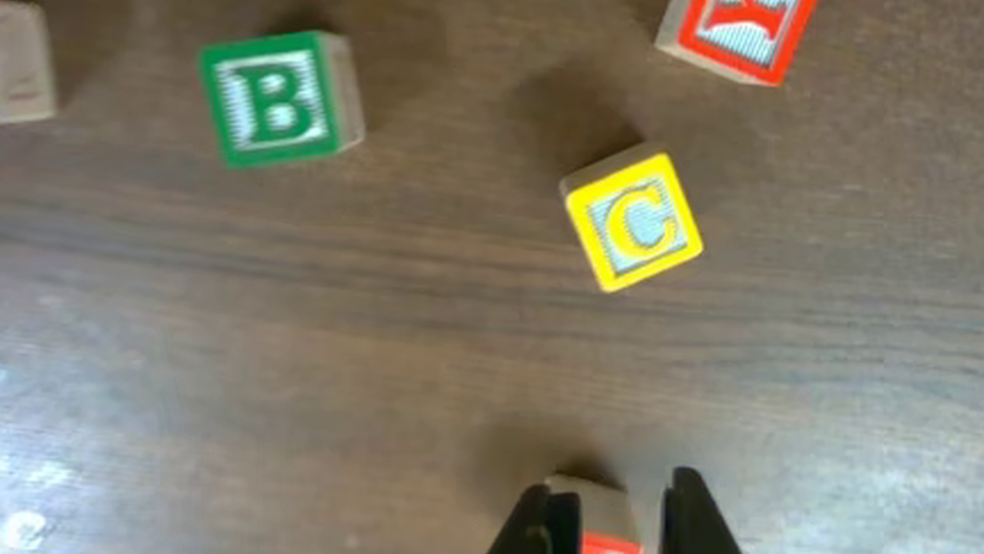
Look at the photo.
Q: Quick check: width of the yellow cube seen at (625, 199)? Give it in centimetres.
A: Close to 3.0 centimetres.
Q: please estimate depth for the yellow cube seen at (625, 199)
Give it in centimetres.
A: It's 19.8 centimetres away.
